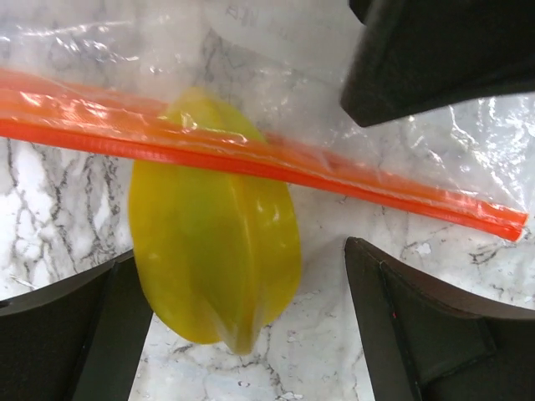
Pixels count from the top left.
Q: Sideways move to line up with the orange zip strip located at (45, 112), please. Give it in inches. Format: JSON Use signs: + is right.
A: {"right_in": -2.0}
